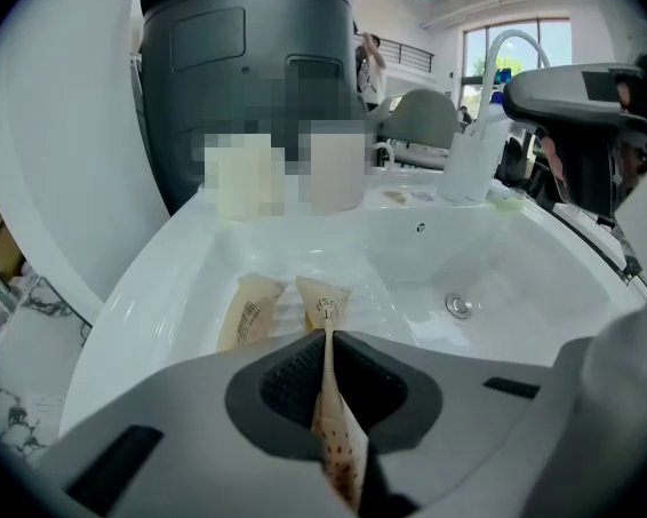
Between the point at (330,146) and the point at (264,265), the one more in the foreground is the point at (330,146).
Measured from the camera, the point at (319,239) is 226 mm away.
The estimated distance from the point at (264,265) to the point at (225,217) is 79 mm.
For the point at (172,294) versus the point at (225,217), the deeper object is the point at (225,217).
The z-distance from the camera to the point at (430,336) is 257 mm.
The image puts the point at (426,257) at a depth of 285 mm.
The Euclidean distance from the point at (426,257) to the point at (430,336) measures 140 mm.
